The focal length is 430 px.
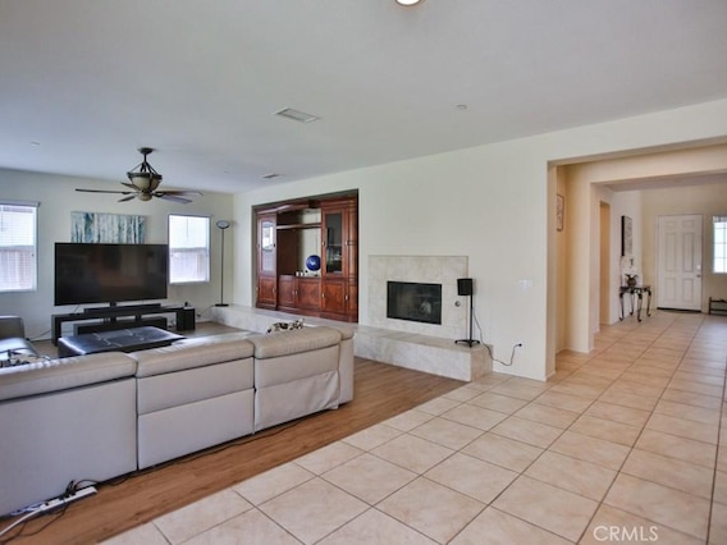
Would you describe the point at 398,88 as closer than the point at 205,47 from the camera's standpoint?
No

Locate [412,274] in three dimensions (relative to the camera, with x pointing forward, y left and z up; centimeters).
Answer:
(608, -70, -3)

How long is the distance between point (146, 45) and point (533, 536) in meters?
3.61

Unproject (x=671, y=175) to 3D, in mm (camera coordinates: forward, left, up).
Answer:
(5417, -3873, 1216)

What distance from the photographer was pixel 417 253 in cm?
603

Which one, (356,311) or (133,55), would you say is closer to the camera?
(133,55)

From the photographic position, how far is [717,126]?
3.71m

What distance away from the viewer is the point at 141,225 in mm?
7936

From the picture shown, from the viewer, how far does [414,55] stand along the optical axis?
9.34 feet

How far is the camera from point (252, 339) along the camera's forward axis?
3387 mm

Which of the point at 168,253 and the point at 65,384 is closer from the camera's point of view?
the point at 65,384

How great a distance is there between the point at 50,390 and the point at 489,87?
12.0 feet

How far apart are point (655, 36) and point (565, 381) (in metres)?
3.49

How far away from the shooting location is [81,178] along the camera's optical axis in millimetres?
7265

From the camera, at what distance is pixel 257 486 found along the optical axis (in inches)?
103

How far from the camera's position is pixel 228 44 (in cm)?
267

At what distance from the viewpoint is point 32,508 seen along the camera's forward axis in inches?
91.5

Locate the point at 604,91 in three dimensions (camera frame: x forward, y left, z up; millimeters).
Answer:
(3476, -1953, 1466)

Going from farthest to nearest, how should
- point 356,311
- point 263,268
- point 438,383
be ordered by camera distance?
point 263,268
point 356,311
point 438,383

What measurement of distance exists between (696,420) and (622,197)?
6576mm

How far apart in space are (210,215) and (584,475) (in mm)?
8244

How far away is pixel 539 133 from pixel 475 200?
104cm

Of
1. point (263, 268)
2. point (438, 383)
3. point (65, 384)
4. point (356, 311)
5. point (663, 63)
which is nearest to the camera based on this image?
point (65, 384)
